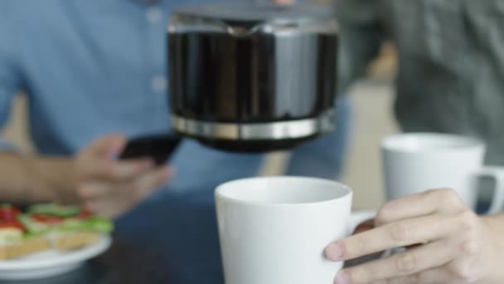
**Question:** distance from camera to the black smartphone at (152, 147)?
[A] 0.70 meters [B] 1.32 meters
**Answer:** B

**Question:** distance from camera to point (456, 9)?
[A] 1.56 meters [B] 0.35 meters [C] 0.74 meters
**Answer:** A

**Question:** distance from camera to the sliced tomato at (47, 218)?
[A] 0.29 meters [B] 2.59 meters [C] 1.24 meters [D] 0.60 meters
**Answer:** C

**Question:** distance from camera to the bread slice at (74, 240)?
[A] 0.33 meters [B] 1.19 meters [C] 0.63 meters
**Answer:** B

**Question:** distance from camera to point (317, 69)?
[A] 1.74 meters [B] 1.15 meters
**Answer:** B

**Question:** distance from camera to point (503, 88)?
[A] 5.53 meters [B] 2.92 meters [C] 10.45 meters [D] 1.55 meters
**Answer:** D

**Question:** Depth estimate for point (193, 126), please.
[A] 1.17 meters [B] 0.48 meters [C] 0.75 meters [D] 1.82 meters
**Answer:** A

